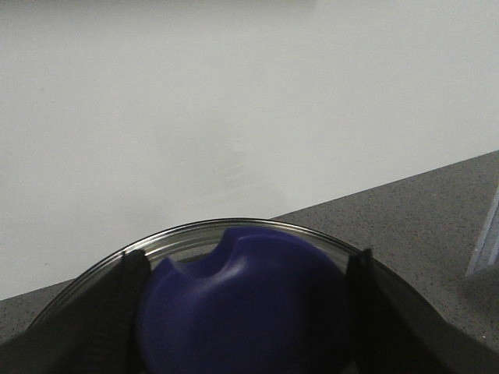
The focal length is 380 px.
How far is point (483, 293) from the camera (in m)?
0.358
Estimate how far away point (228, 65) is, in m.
0.357
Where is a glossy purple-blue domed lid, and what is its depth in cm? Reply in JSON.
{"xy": [259, 307], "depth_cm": 10.3}
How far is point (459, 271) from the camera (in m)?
0.382
